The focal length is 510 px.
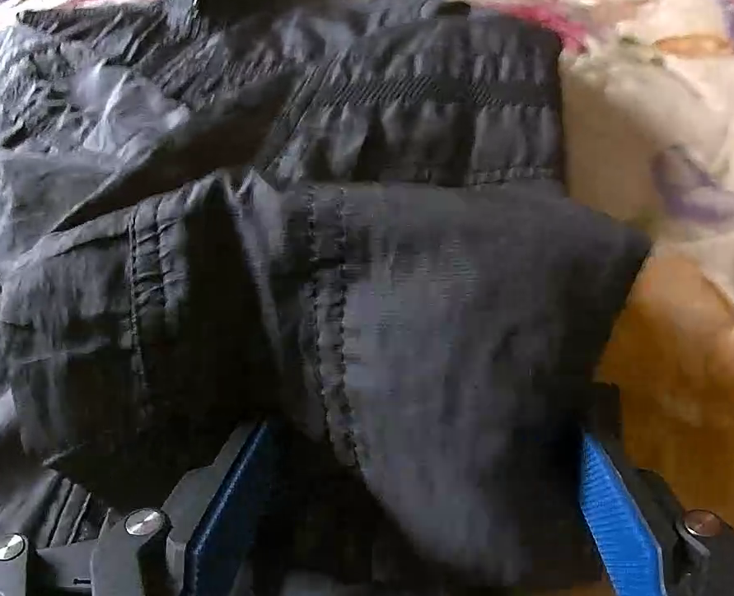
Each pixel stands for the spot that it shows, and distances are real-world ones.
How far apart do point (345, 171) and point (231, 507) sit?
0.485 feet

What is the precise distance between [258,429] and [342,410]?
0.71 inches

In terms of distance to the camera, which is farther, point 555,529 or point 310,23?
point 310,23

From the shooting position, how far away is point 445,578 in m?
0.109

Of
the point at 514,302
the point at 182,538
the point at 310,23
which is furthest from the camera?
the point at 310,23

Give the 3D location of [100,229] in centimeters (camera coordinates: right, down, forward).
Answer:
(-6.3, -1.6, 10.8)

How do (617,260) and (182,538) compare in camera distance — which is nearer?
(182,538)

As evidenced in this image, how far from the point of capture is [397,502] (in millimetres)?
105

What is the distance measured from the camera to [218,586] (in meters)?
0.070

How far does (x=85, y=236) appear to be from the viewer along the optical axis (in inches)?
4.24

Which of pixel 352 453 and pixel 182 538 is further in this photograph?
pixel 352 453

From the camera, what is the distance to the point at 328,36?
33.8cm

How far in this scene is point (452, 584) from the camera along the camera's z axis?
0.110m

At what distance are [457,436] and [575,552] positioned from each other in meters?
0.042

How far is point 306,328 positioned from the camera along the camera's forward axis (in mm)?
106

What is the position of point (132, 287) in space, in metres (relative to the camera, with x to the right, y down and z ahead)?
(-0.052, -0.002, 0.104)

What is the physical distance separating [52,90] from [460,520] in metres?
0.357

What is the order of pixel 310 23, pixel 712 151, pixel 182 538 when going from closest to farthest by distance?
1. pixel 182 538
2. pixel 712 151
3. pixel 310 23

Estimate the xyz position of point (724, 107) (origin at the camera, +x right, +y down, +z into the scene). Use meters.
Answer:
(0.277, -0.151, 0.307)

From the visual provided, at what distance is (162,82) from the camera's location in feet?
1.010

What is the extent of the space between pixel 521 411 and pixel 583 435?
15mm

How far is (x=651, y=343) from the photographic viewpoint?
159mm

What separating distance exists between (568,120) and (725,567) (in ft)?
0.885
